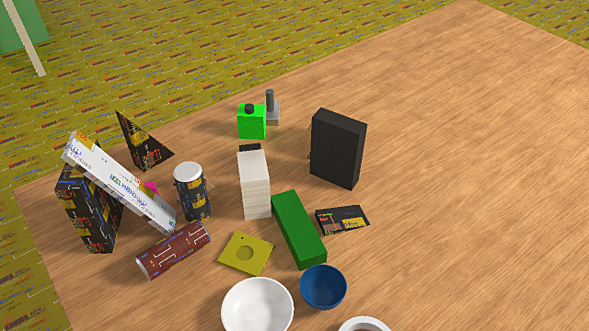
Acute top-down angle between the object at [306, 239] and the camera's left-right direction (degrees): 68
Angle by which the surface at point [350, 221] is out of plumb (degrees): 79
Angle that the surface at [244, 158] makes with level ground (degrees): 0
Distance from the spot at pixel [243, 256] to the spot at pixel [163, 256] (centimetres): 15
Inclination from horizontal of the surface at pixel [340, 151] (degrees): 90
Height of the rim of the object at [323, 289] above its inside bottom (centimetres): 4
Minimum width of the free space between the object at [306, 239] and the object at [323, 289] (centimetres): 2
